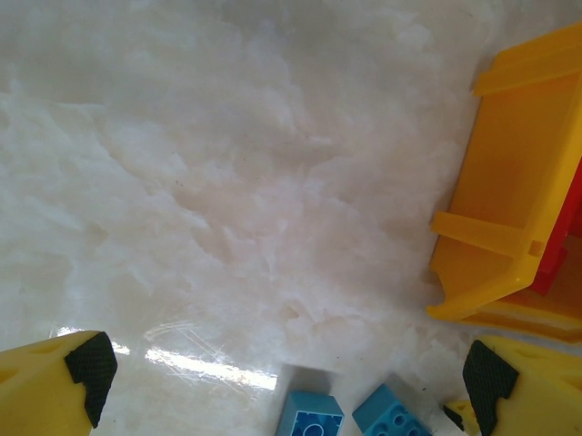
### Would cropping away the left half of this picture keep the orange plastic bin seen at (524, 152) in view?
yes

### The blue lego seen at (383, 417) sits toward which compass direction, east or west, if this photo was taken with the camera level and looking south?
west

